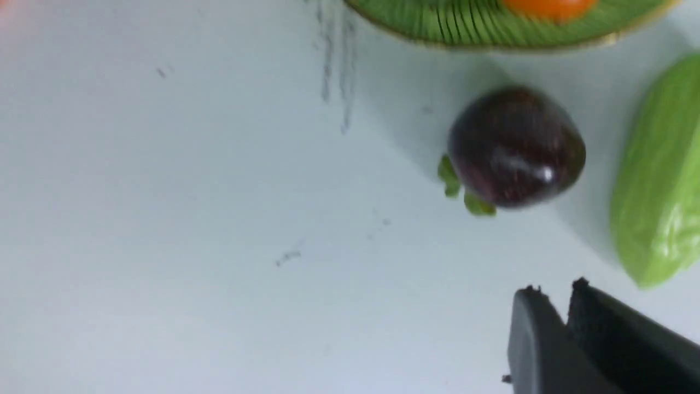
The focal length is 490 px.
1. How distant is the surface at <439, 70> from the surface at <9, 189>? Measure in centimetres. Use a full sentence.
The distance separating the surface at <9, 189> and the surface at <439, 70> is roughly 27.9 cm.
2. The surface at <634, 213> is how far from the camera? Measure in centimetres. Use a full sentence.
In this image, the depth of the surface at <634, 213> is roughly 23.4 cm.
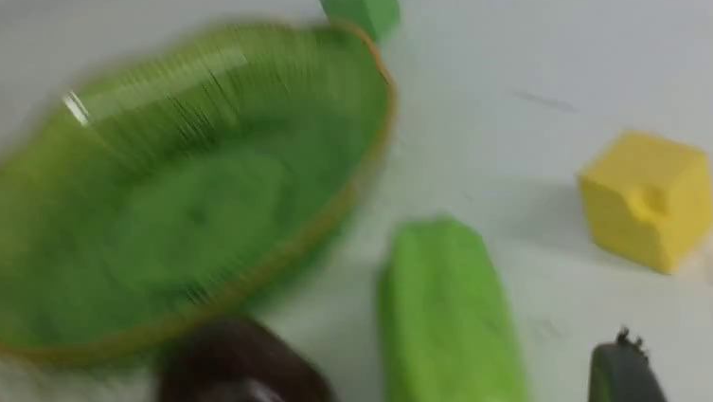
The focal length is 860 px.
3. How distant is the surface at <709, 365> from the surface at <383, 299>? Measure in centimetres. Use a full sentence.
The distance separating the surface at <383, 299> and the surface at <709, 365> is roughly 11.2 cm.
4. The surface at <567, 317> is how far from the camera? Measure in centimetres. Use a full sentence.
In this image, the depth of the surface at <567, 317> is roughly 32.4 cm.
